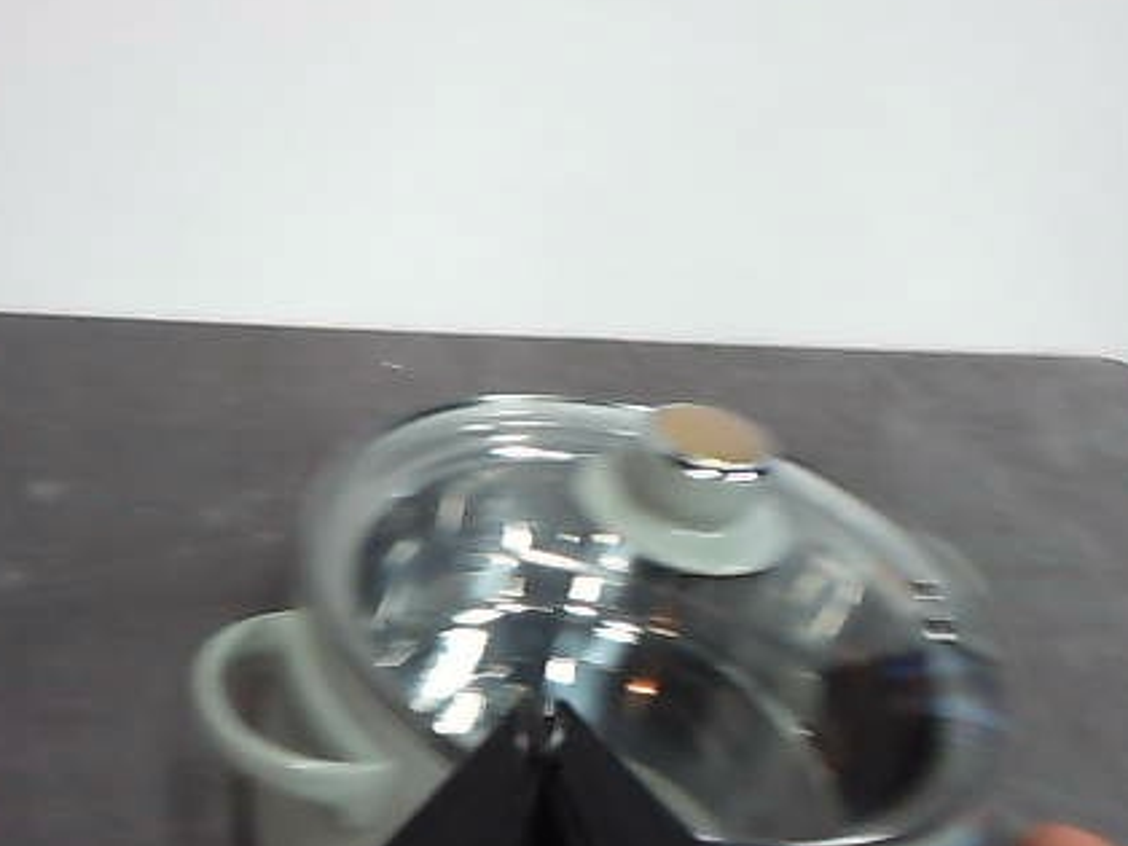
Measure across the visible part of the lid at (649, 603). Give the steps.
Actual size ≈ 22.9 cm
Endpoints: (324, 486), (996, 729)
Apparent size = √((996 - 324)² + (729 - 486)²) = 715 px
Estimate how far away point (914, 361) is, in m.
1.021
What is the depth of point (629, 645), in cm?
50.6
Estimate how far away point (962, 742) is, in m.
0.384
